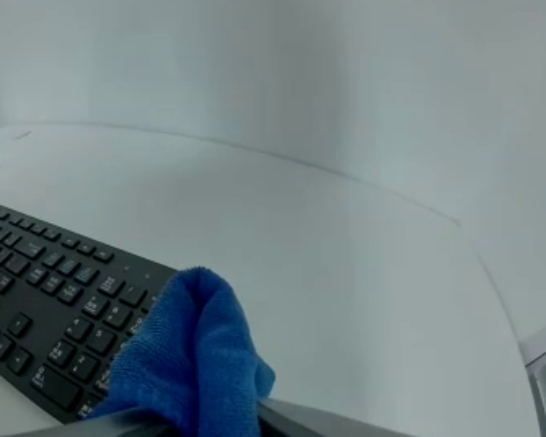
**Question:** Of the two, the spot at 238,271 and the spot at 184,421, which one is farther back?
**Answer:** the spot at 238,271

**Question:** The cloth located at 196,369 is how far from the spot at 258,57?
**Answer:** 44.7 cm

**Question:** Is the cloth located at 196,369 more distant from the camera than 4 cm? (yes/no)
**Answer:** yes

